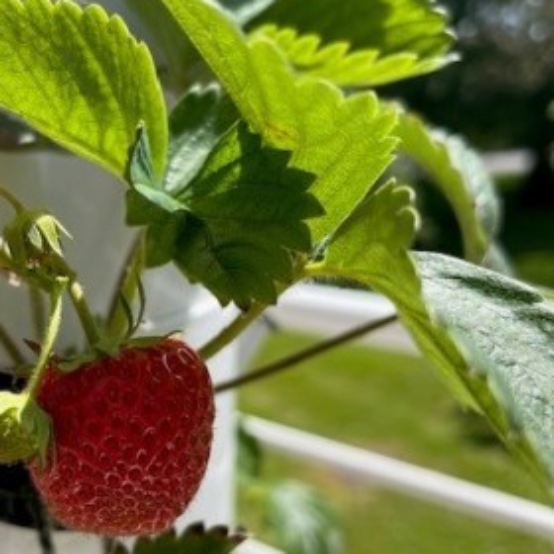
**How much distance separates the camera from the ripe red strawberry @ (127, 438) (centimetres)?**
31.7cm

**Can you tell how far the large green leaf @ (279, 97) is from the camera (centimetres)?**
30.1cm

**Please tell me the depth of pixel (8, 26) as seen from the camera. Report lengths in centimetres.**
30.4cm

